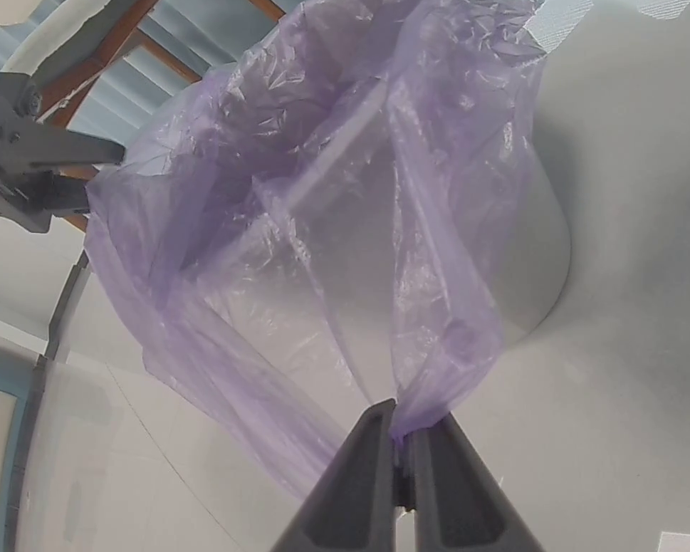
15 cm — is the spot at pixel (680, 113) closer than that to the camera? No
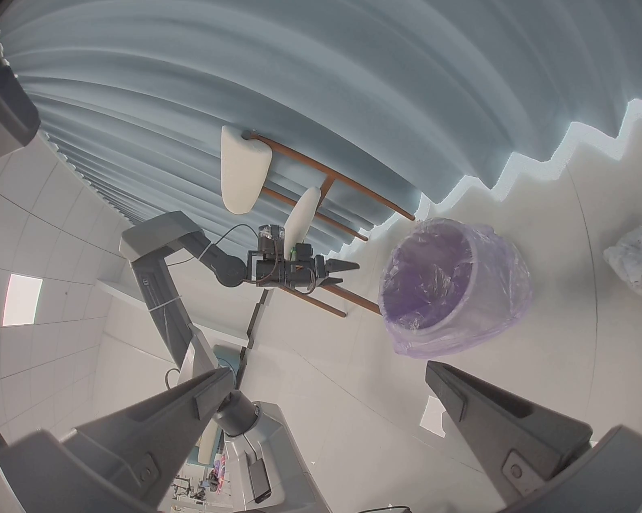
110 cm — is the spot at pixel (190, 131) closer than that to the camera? Yes
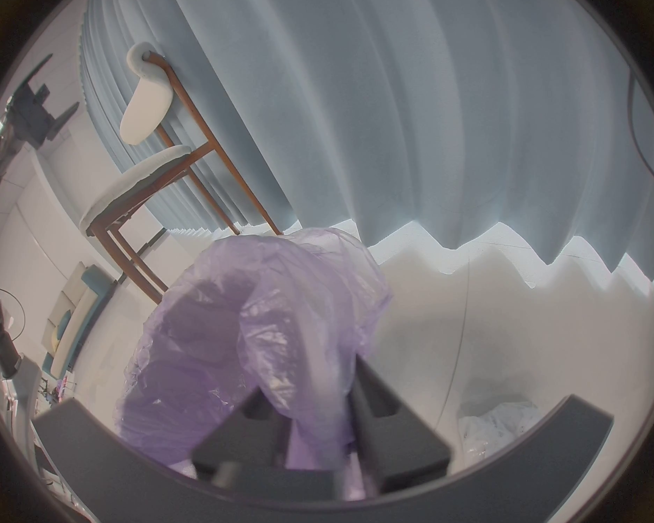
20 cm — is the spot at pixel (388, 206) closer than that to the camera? No
